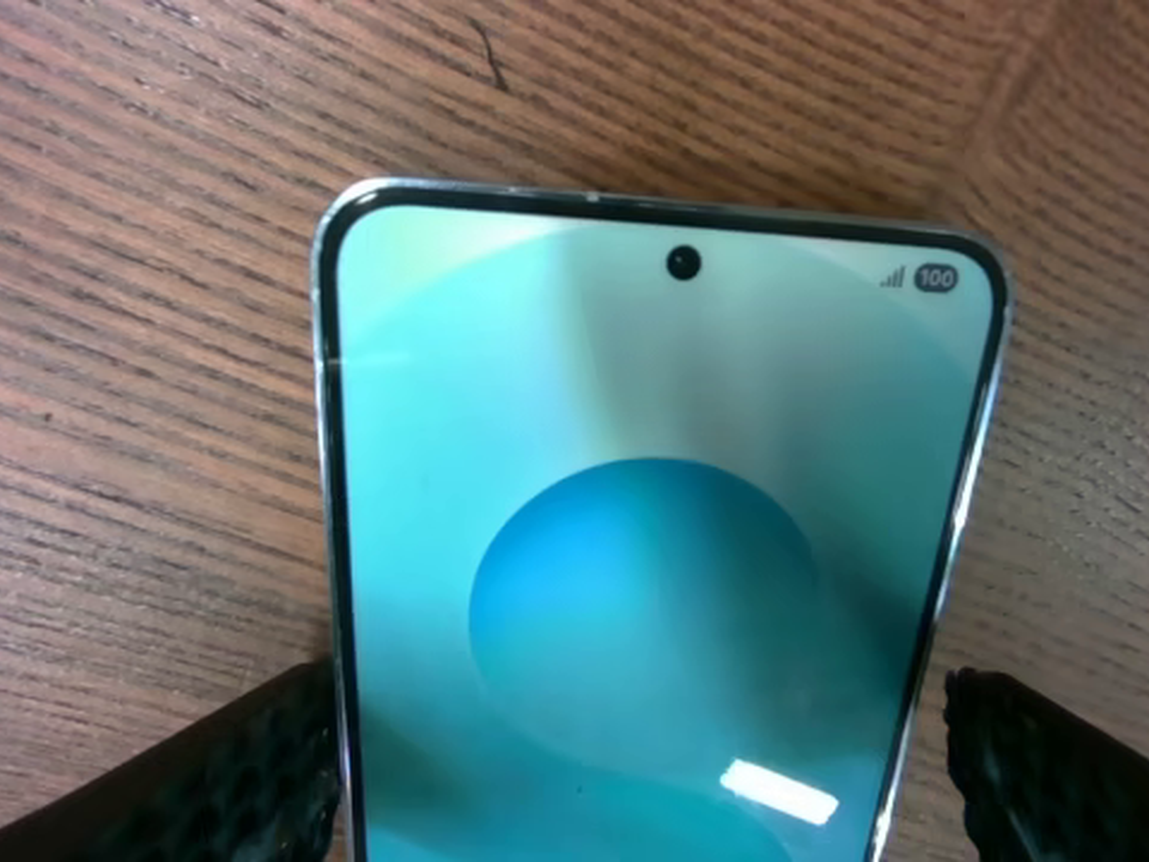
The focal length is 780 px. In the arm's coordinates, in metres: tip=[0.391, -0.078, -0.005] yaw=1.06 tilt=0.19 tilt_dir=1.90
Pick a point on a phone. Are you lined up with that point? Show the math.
Phone: pixel (654, 391)
Spot straight below the gripper: (651, 707)
Offset right in the picture ~ -0.001 m
Offset up in the picture ~ 0.042 m
Picture right, in the arm's axes = (cos(yaw), sin(yaw)) = (cos(1.06), sin(1.06)) = (0.489, 0.872)
Picture up, in the arm's axes = (-sin(yaw), cos(yaw)) = (-0.872, 0.489)
Move = offset right * picture right + offset up * picture up = -0.001 * (0.489, 0.872) + 0.042 * (-0.872, 0.489) = (-0.037, 0.020) m
Goal = tip + move = (0.391, -0.078) + (-0.037, 0.020) = (0.354, -0.058) m
Length of the move = sqrt((-0.037)**2 + 0.020**2) = 0.042 m
Lined up (within 0.02 m)? 0.042 >= 0.02, so no
